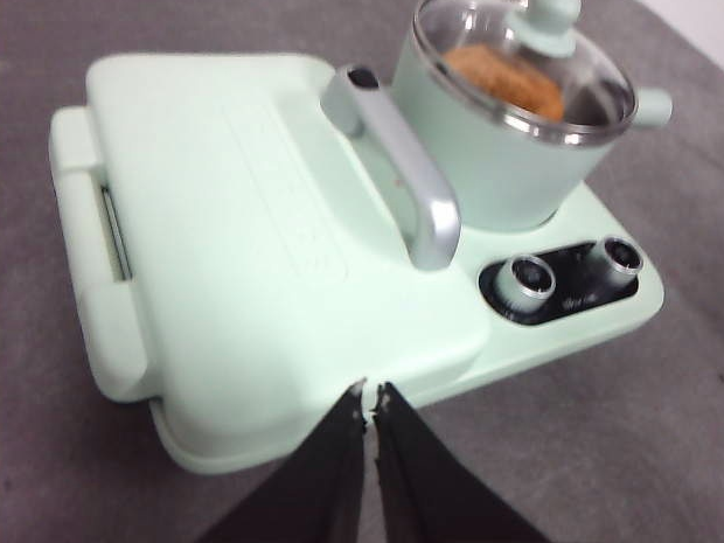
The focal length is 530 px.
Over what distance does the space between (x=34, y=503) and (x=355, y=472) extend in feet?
0.75

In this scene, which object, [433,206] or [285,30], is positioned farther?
[285,30]

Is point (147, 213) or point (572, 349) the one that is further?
point (572, 349)

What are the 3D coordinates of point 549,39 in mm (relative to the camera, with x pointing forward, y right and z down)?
(323, 114, -141)

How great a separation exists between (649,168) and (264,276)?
50.7 cm

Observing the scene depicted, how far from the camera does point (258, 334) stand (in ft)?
0.78

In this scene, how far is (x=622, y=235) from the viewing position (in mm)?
405

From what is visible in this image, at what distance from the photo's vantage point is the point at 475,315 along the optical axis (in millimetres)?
273

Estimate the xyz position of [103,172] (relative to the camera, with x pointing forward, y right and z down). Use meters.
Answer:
(0.286, -0.137, -0.053)

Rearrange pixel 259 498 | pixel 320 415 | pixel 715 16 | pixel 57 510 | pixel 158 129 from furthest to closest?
pixel 715 16
pixel 158 129
pixel 57 510
pixel 320 415
pixel 259 498

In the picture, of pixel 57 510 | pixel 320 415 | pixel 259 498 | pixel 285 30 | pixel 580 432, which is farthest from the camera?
pixel 285 30

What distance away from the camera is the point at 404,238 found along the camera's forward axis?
0.955 feet

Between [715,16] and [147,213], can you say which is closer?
[147,213]

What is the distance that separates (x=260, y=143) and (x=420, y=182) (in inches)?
4.10

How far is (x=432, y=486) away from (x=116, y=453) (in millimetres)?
247

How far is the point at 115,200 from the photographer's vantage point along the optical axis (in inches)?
10.81

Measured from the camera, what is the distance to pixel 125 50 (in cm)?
47.3

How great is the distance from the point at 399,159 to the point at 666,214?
0.39 m

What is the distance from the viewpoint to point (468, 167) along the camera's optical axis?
330mm

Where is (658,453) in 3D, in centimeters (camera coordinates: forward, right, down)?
(36.0, 20.2, 12.5)

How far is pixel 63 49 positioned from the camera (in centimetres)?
45.2

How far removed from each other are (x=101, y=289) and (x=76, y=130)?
10.8 centimetres

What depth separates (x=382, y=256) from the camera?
283mm
